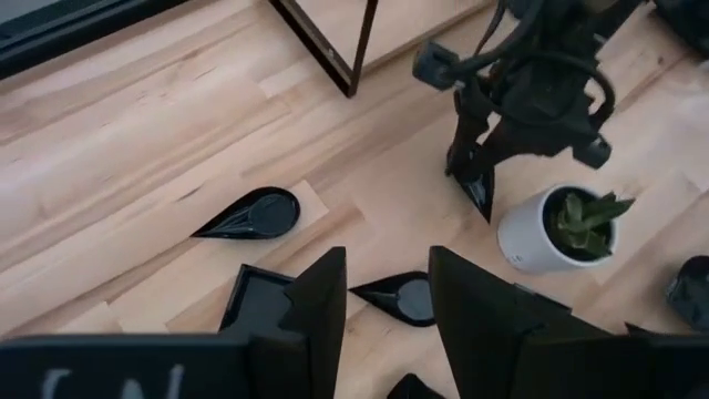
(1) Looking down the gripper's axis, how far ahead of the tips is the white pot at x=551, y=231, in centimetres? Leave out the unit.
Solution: 18.0
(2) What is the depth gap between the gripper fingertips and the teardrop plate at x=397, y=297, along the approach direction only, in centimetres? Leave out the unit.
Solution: 18.1
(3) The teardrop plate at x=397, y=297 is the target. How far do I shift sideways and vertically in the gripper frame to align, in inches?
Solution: right 1.0, then down 5.4
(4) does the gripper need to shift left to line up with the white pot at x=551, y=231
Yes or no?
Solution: No.
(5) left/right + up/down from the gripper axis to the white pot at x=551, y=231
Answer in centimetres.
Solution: right 15.4, then down 7.0
